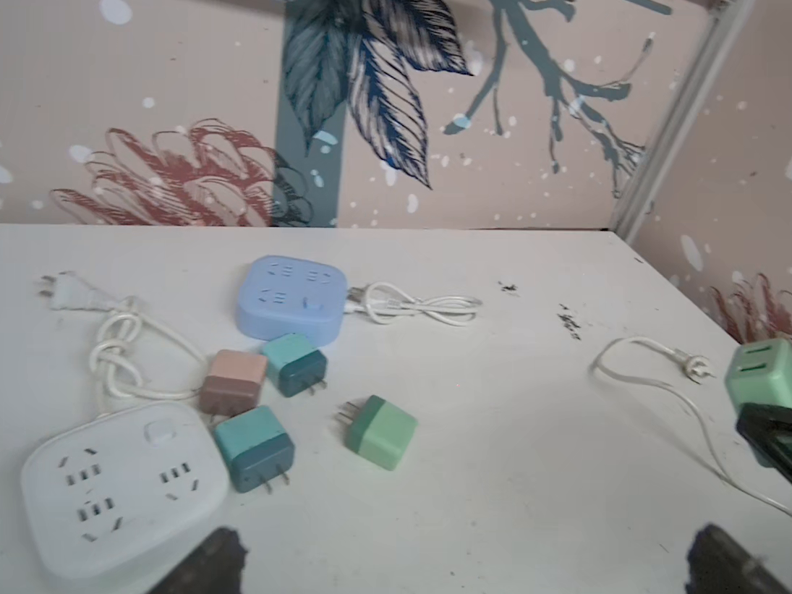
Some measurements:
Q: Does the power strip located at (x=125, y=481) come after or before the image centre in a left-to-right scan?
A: Before
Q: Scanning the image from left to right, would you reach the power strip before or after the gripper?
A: Before
